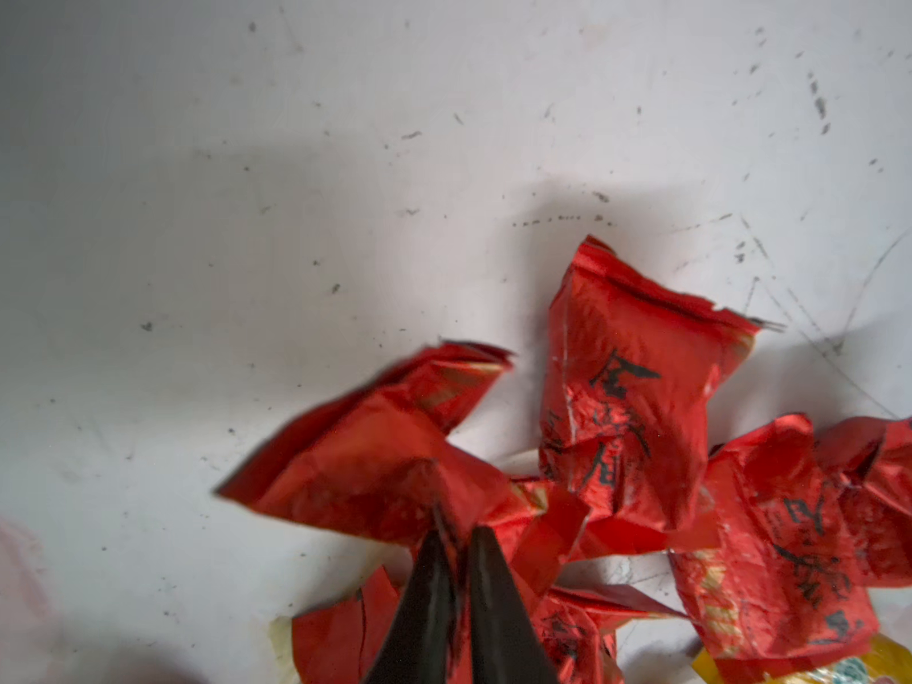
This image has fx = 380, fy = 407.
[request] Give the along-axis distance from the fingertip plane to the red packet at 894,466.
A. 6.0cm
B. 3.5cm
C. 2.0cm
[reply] B
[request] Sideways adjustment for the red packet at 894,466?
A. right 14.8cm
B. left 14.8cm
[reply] A
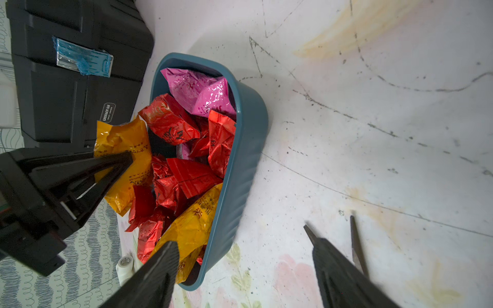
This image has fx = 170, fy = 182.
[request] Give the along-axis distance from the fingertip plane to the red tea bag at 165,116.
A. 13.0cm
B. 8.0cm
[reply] A
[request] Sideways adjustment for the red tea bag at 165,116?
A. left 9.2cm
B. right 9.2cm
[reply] A
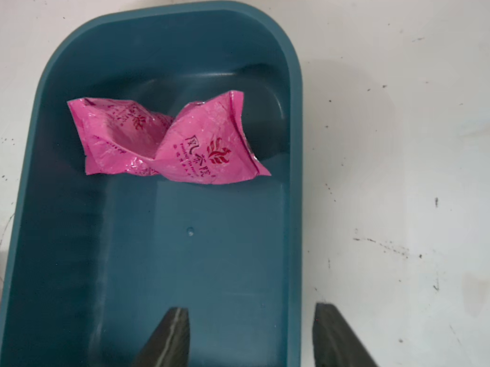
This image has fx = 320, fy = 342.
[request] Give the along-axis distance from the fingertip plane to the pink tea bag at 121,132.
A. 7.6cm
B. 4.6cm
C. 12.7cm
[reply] C
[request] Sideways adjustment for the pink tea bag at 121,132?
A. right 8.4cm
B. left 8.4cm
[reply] B
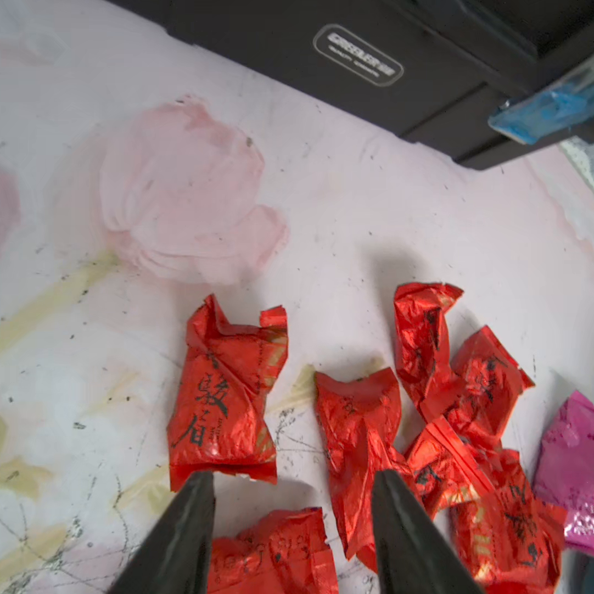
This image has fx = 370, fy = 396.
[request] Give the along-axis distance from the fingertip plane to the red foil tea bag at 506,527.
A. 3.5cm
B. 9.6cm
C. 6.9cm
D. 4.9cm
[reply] B
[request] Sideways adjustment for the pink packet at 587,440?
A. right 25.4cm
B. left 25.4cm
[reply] A
